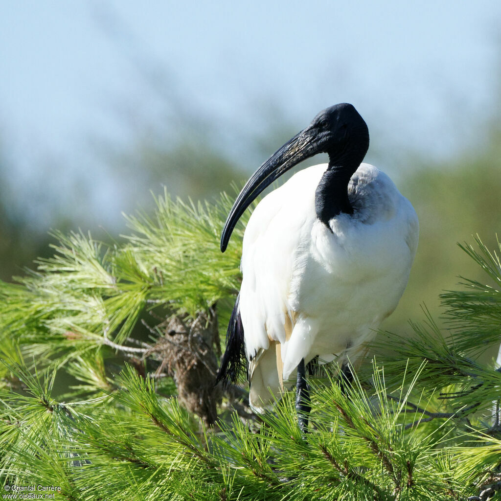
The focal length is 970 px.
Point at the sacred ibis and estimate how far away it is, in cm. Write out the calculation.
Position in the image: (314, 258)
Endpoints: (262, 411), (359, 116)
Size in the image = sqrt((359 - 262)**2 + (411 - 116)**2) = 311 px
Physical size ~ 33.0 cm
Depth = focal length * physical size / size in the image = 970 * 33.0 / 311 = 102.9 cm
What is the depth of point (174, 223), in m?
1.163
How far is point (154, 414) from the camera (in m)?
0.782
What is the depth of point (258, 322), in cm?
108.8
